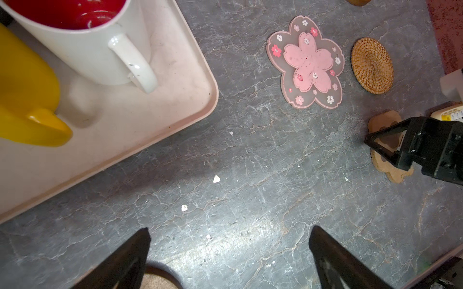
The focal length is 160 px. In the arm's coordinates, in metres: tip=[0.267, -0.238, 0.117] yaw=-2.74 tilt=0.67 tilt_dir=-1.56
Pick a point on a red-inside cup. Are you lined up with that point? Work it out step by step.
Red-inside cup: pixel (94, 14)
Where the gripper would land if lowered straight down: (202, 202)
Error right in the image ≈ -0.120 m
Error up in the image ≈ 0.189 m
Image right, in the arm's axes = (cos(yaw), sin(yaw)) = (cos(-2.74), sin(-2.74)) = (-0.920, -0.391)
Image up, in the arm's axes = (-sin(yaw), cos(yaw)) = (0.391, -0.920)
Move = error right * image right + error up * image up = -0.120 * (-0.920, -0.391) + 0.189 * (0.391, -0.920) = (0.184, -0.127) m
New position = tip + move = (0.267, -0.238) + (0.184, -0.127) = (0.451, -0.365) m
Length of the move = sqrt(0.184^2 + (-0.127)^2) = 0.224 m
Lined up (within 0.02 m)? 0.224 >= 0.02, so no
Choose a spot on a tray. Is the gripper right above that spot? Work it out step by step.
Tray: pixel (118, 119)
Where the gripper would land if lowered straight down: (202, 202)
Error right in the image ≈ -0.094 m
Error up in the image ≈ 0.088 m
Image right, in the arm's axes = (cos(yaw), sin(yaw)) = (cos(-2.74), sin(-2.74)) = (-0.920, -0.391)
Image up, in the arm's axes = (-sin(yaw), cos(yaw)) = (0.391, -0.920)
Move = error right * image right + error up * image up = -0.094 * (-0.920, -0.391) + 0.088 * (0.391, -0.920) = (0.121, -0.044) m
New position = tip + move = (0.267, -0.238) + (0.121, -0.044) = (0.388, -0.282) m
Length of the move = sqrt(0.121^2 + (-0.044)^2) = 0.129 m
Lined up (within 0.02 m)? 0.129 >= 0.02, so no
